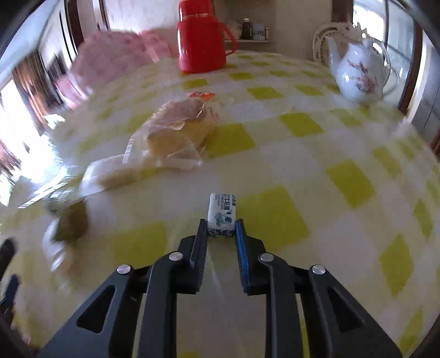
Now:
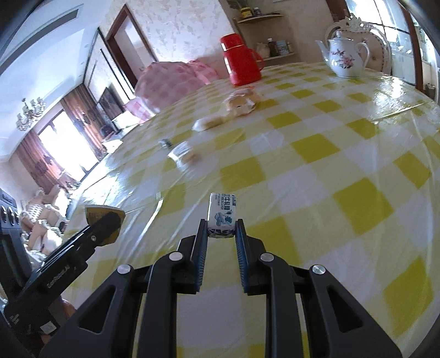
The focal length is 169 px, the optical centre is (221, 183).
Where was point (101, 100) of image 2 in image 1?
[50, 68]
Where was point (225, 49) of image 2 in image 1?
[182, 18]
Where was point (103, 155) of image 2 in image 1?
[45, 128]
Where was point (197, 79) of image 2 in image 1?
[144, 54]
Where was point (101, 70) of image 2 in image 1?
[54, 36]
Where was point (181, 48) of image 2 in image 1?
[137, 14]
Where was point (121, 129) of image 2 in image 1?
[64, 101]
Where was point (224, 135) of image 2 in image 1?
[129, 240]
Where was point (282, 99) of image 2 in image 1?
[263, 131]
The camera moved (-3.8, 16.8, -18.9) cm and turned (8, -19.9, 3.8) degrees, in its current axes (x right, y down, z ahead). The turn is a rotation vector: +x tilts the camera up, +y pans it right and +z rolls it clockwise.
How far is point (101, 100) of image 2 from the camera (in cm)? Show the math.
Match in image 1: (50, 68)
Lens distortion: too large to triangulate
Estimated depth ≈ 301.2 cm
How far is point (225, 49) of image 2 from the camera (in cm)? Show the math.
Match in image 1: (182, 18)
Lens distortion: too large to triangulate
Estimated depth ≈ 53.6 cm
